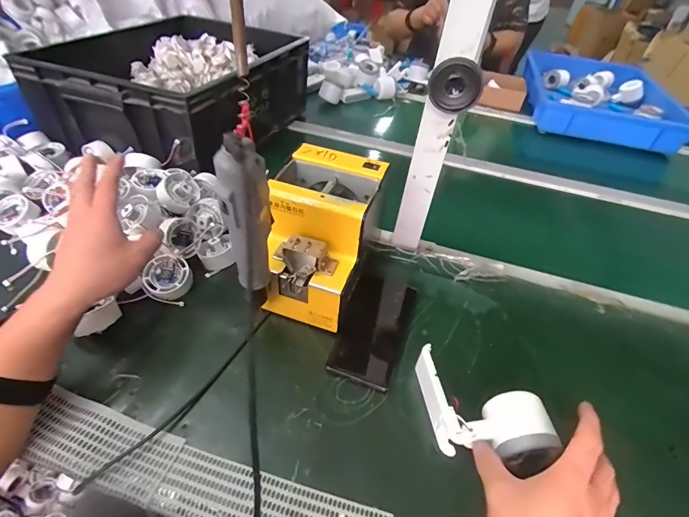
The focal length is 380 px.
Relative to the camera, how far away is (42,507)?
77.8 centimetres

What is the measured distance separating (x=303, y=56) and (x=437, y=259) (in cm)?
59.9

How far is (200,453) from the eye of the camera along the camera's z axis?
348mm

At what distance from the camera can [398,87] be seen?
3.540 feet

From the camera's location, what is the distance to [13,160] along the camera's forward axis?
630mm

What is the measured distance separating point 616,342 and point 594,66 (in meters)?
1.16

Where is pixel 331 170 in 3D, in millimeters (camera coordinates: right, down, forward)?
(-16, -111, 475)

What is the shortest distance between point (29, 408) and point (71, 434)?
0.146 feet

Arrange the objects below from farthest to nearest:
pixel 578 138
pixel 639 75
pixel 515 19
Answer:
pixel 515 19
pixel 639 75
pixel 578 138

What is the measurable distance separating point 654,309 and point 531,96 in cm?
80.4

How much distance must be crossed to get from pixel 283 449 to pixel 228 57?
84.2 centimetres

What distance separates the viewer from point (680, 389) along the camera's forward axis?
17.39 inches

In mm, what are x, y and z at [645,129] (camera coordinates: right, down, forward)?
(726, -312, 910)

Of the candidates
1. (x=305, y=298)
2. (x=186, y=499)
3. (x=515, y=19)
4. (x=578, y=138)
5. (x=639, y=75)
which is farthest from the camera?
(x=515, y=19)

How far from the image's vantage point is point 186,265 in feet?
1.57

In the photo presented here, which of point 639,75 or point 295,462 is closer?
point 295,462

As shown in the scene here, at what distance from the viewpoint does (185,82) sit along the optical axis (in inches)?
32.57

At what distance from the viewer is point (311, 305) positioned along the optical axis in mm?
441

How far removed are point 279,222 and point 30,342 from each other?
0.25m

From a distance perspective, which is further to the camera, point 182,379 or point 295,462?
point 182,379

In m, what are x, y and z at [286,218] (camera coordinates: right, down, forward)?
(-0.067, -0.046, 0.439)

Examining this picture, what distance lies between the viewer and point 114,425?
357mm

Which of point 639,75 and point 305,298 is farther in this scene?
point 639,75
